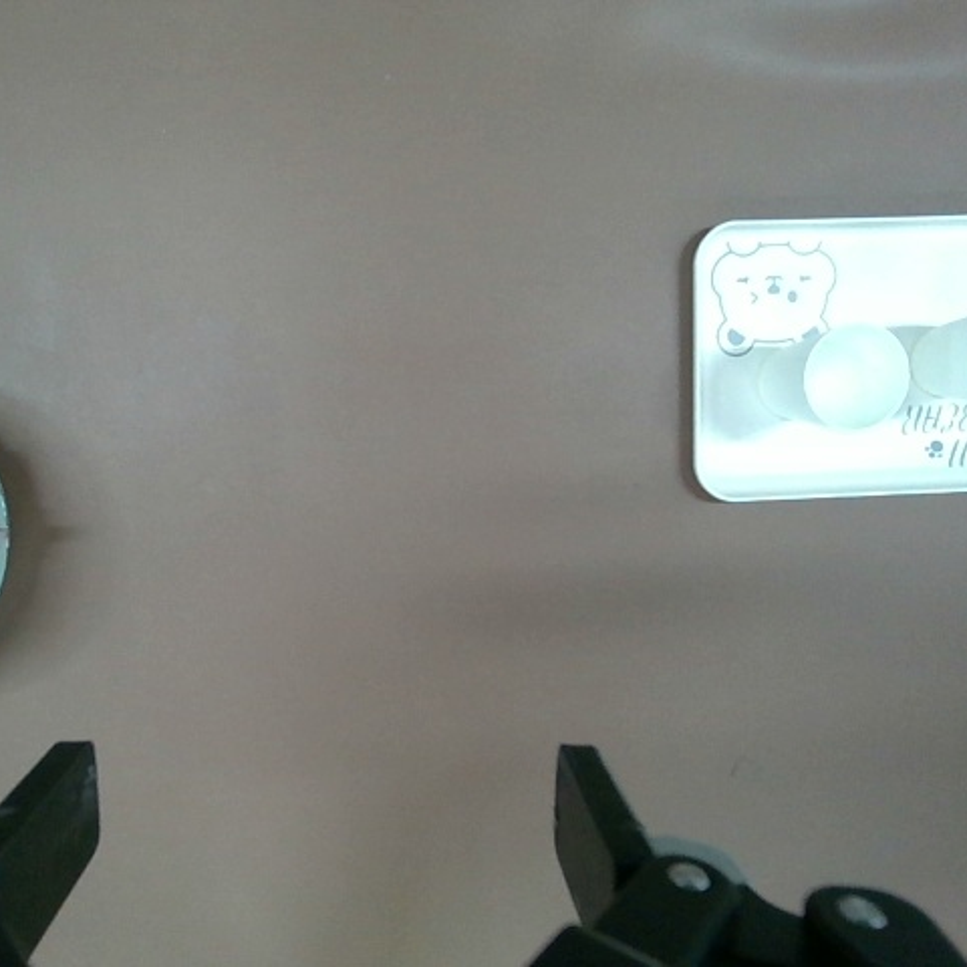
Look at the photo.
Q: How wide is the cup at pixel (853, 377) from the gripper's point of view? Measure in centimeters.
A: 6.8 cm.
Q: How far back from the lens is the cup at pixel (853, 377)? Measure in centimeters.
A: 52.9 cm.
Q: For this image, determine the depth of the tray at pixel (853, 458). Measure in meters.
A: 0.636 m.
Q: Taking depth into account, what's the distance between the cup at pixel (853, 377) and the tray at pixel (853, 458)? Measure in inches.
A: 5.3 in.
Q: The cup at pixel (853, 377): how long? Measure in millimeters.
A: 105 mm.
